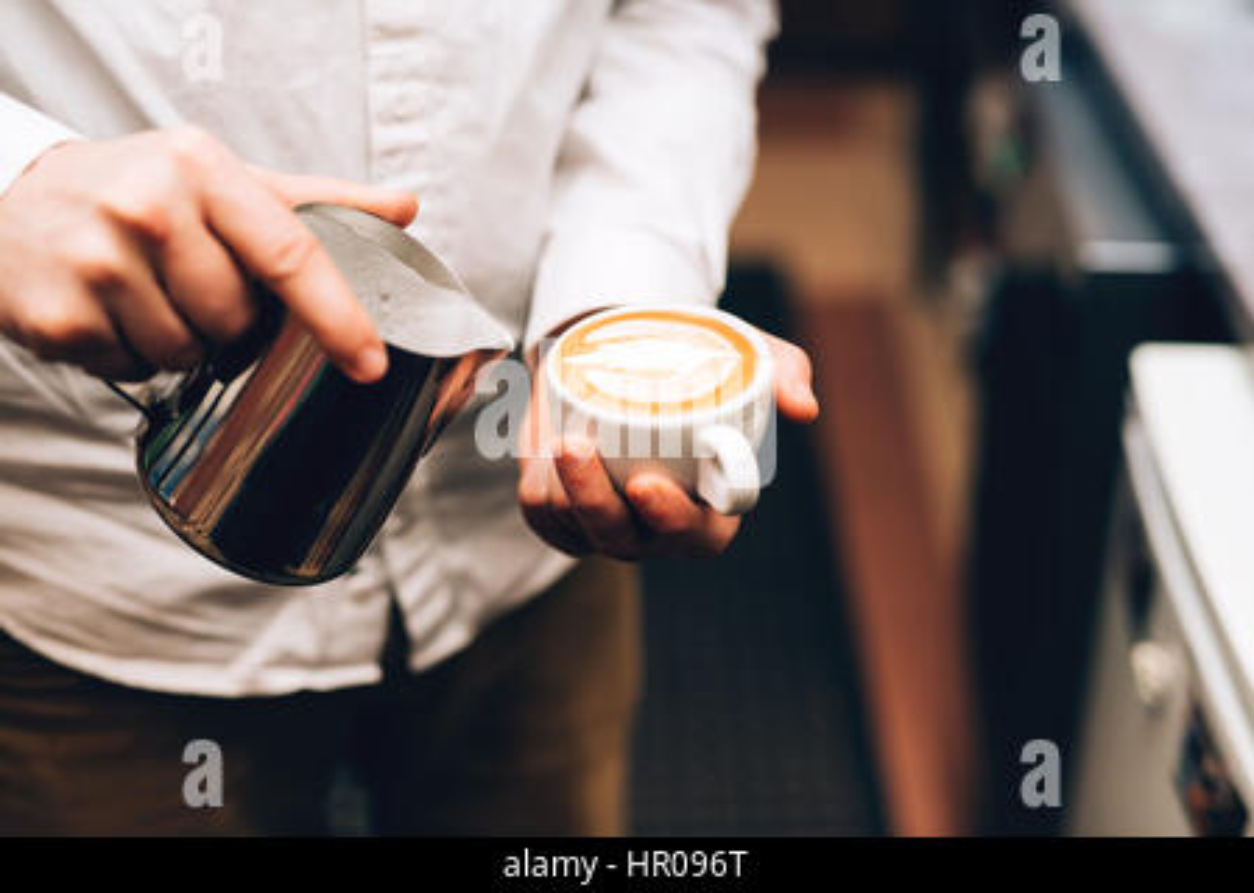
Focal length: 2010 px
the white ceramic cup at [677, 436] or the point at [699, 121] farther away: point at [699, 121]
lens-to-stainless steel milk pitcher at [311, 422] distance (m): 0.721
distance camera to the point at [23, 263] (m): 0.663
greater camera distance (the point at [342, 657], the point at [15, 18]): point at [342, 657]
point-to-point distance the stainless steel milk pitcher at [311, 422]–the white ceramic cup at [677, 436] (m): 0.132
straight-line distance the point at [699, 121] to the point at [342, 657] (m): 0.287
